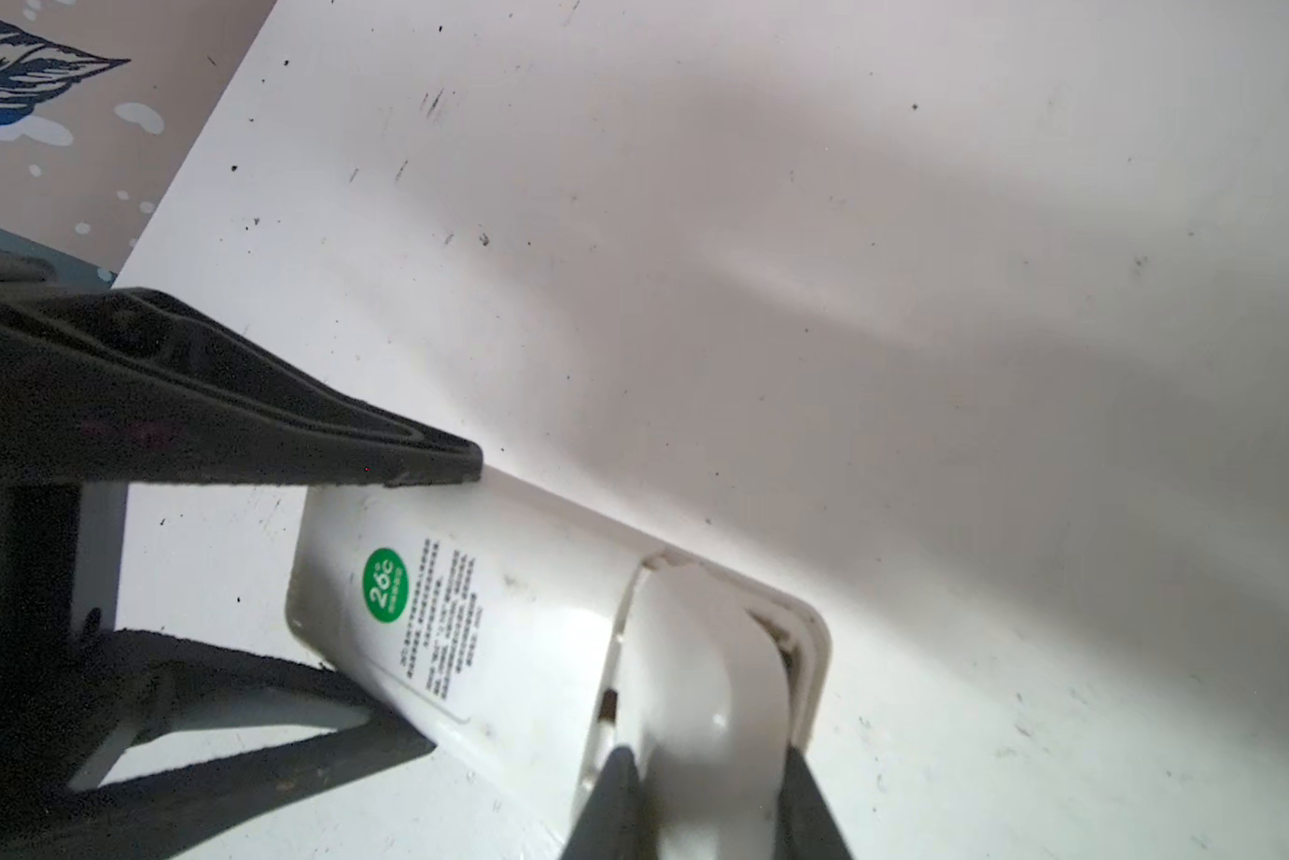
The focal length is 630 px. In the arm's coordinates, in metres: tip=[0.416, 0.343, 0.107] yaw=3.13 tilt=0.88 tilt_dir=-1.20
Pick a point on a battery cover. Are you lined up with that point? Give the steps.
Battery cover: at (706, 662)
Going straight down, the gripper lands at: (699, 777)
Offset right in the picture ~ 0.007 m
Offset up in the picture ~ 0.015 m
Picture right, in the arm's axes = (cos(yaw), sin(yaw)) = (cos(3.13), sin(3.13)) = (-1.000, 0.012)
Picture up, in the arm's axes = (-sin(yaw), cos(yaw)) = (-0.012, -1.000)
Move = offset right * picture right + offset up * picture up = 0.007 * (-1.000, 0.012) + 0.015 * (-0.012, -1.000) = (-0.007, -0.015) m
Goal = tip + move = (0.416, 0.343) + (-0.007, -0.015) = (0.409, 0.328) m
Length of the move = sqrt((-0.007)**2 + (-0.015)**2) = 0.017 m
Lined up (within 0.02 m)? 0.017 < 0.02, so yes
